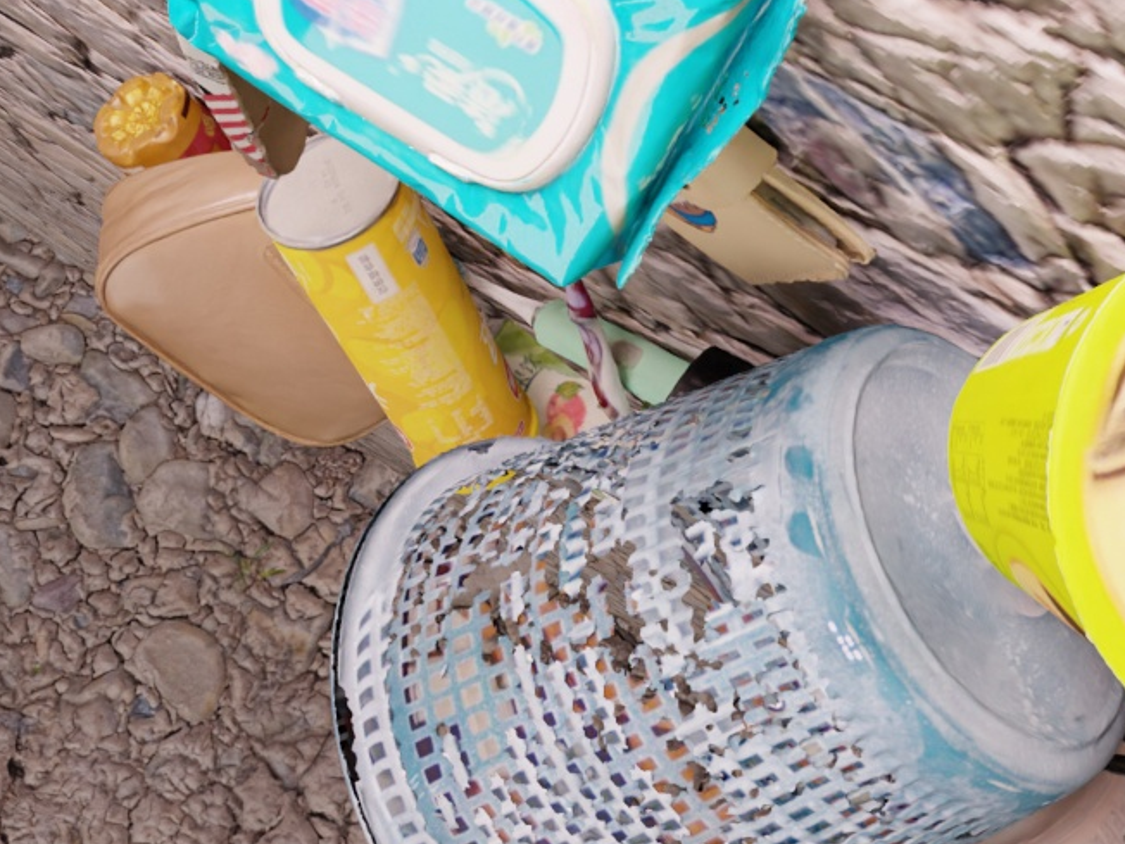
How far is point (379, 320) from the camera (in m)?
0.740
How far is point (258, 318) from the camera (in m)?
0.803
